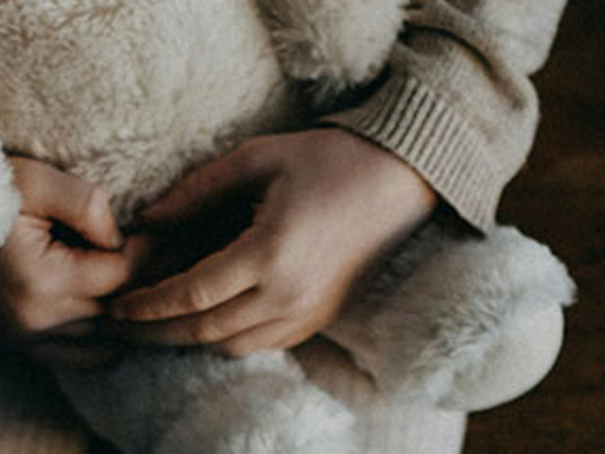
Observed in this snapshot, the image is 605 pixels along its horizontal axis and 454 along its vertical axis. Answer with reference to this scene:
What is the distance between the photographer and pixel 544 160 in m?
0.78

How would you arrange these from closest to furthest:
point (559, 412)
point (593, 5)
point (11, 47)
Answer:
point (11, 47), point (559, 412), point (593, 5)

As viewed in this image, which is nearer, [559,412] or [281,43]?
[281,43]

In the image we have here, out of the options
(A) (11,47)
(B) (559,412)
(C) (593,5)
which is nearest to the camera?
(A) (11,47)

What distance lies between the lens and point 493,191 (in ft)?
1.93

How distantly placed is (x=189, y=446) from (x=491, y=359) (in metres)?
0.15

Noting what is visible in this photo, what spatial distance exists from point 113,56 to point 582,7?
492mm

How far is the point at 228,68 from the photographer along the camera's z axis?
0.53 meters

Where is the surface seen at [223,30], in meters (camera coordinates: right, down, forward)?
(-0.04, -0.09, 0.52)

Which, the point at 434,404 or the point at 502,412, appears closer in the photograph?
the point at 434,404

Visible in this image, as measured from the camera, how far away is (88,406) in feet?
1.89

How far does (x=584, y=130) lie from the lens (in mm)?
797

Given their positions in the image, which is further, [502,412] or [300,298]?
[502,412]

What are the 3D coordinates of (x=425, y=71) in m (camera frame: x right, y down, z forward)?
(0.06, -0.08, 0.57)

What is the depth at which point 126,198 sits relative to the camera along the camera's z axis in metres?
0.55

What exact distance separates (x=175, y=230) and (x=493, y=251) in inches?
6.0

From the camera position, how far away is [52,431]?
1.98 feet

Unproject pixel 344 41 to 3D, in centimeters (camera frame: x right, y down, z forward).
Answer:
(2, -9, 54)

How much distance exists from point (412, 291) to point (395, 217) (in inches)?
1.5

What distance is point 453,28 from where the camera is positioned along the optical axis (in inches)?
23.1

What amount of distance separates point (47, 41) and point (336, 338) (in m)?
0.22

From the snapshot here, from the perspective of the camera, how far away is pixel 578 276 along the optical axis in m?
0.73

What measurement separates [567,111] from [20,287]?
430 mm
